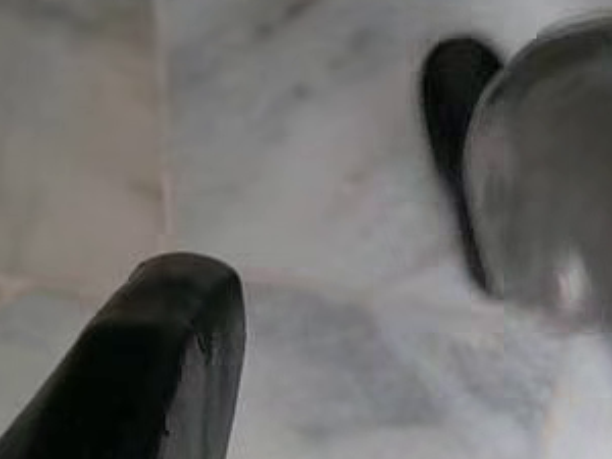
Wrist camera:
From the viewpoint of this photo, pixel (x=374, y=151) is 59.9cm away.
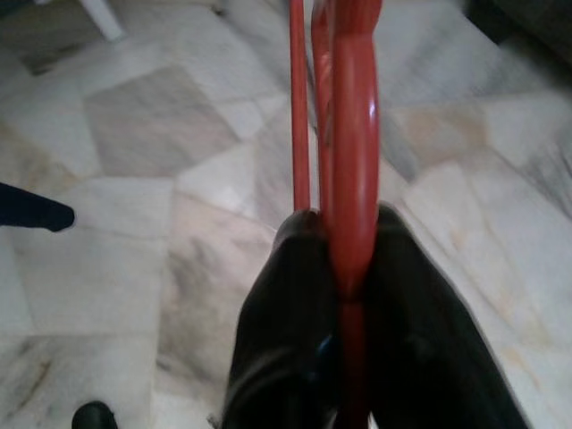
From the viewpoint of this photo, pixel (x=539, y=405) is 64.1cm away.
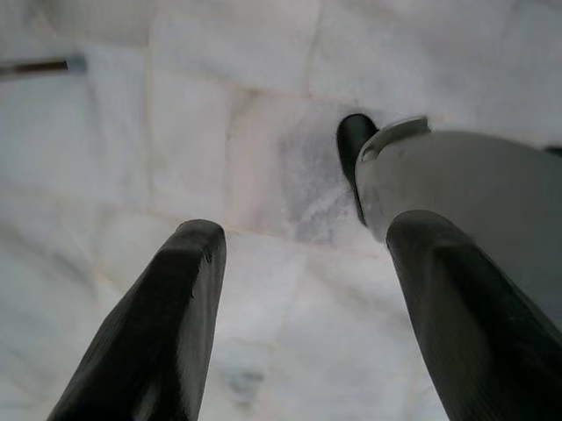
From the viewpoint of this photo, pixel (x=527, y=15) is 52.9cm away.
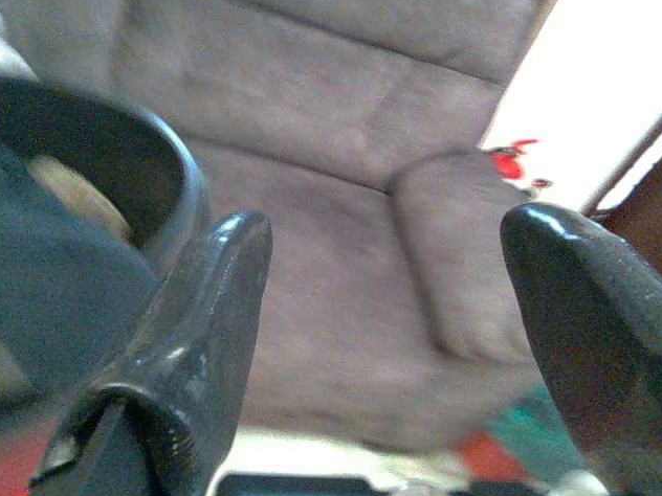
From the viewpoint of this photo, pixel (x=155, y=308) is 6.1cm away.
